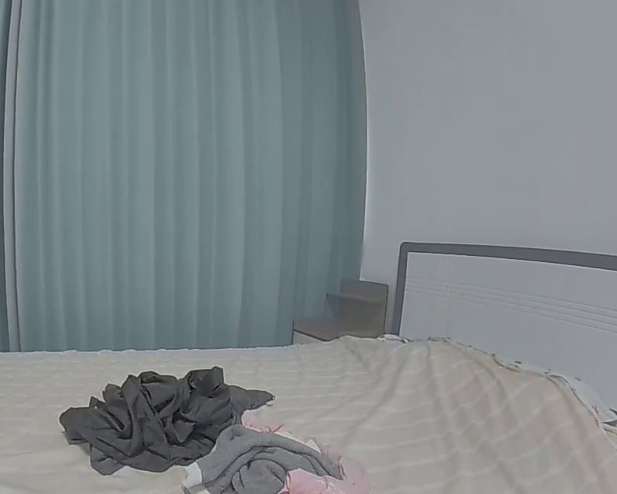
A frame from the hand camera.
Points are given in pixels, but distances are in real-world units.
Input: How long would a straight line from the spot at pixel (480, 276) to the spot at pixel (37, 167) be?
Output: ~5.8 feet
Input: How long would a straight line from the spot at pixel (116, 163) to the spot at pixel (420, 116) be?
Output: ~4.5 feet
Input: How long would a straight line from the spot at pixel (386, 133) to the spot at pixel (98, 461) be?
Output: ~6.6 feet
